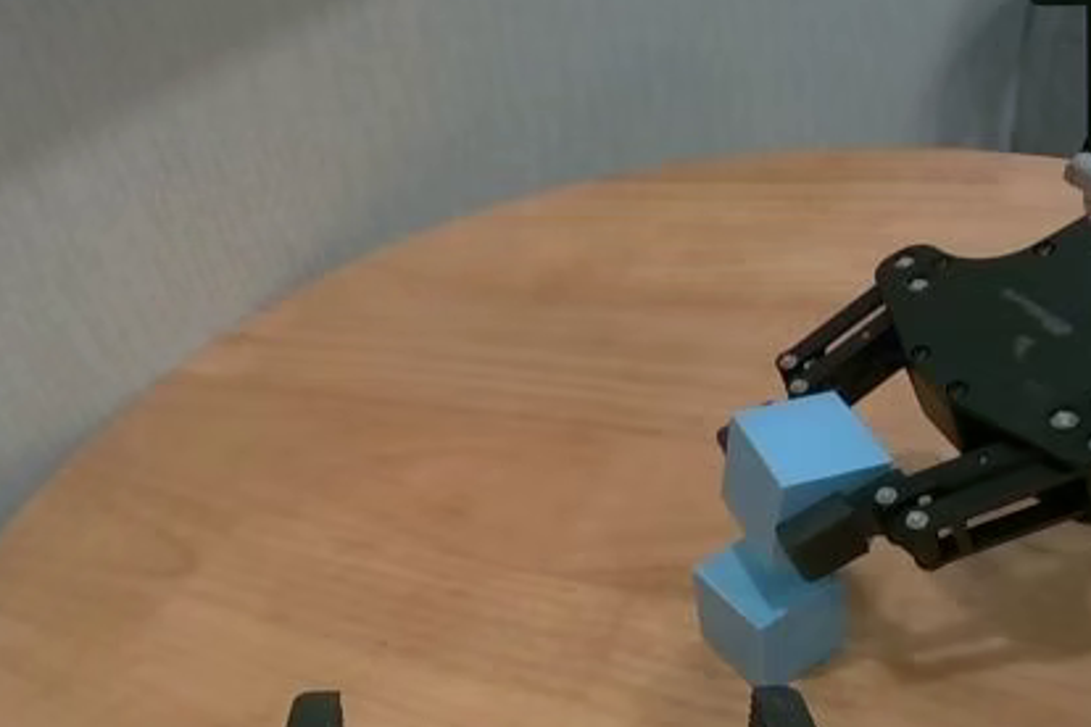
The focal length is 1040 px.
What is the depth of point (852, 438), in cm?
25.9
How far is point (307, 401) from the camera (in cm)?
46.7
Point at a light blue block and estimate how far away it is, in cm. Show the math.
Location: (770, 622)
Opposite edges: (739, 542), (804, 672)
Apparent size = sqrt((804 - 739)^2 + (672 - 542)^2) = 145 px
Actual size ≈ 4.1 cm
Depth = focal length * actual size / apparent size = 1040 * 4.1 / 145 = 29.4 cm
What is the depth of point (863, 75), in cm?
97.6
